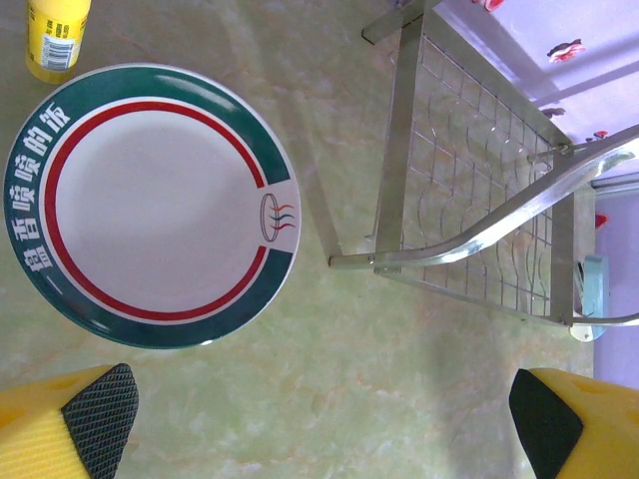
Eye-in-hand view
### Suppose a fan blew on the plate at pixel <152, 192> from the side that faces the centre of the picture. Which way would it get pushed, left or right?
left

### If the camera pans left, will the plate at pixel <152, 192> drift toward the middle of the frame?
yes

